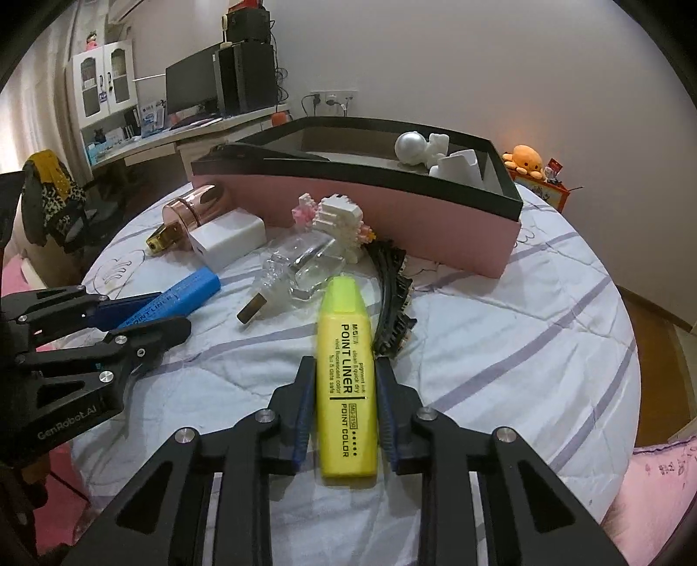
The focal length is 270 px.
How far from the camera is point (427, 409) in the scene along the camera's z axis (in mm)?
79

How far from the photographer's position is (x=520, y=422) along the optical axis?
9.2cm

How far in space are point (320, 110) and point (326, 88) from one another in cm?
12.6

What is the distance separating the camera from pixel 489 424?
9.4 centimetres

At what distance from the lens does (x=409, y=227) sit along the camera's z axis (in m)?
0.167

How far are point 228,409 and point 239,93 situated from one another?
126.4cm

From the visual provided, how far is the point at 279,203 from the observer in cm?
19.5

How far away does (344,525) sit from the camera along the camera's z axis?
7.0 cm

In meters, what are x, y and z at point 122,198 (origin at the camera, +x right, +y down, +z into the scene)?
(-1.629, -0.735, 1.377)

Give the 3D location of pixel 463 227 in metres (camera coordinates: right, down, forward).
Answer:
(0.074, -0.044, 0.152)

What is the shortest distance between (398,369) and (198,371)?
3.82 inches

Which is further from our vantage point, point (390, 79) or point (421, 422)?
point (390, 79)

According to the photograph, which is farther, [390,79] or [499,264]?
[390,79]

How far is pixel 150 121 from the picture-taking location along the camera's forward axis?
128.4 centimetres

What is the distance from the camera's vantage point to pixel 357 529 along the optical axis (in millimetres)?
68

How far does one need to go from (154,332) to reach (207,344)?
0.031 meters

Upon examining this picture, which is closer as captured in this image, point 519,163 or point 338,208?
point 338,208
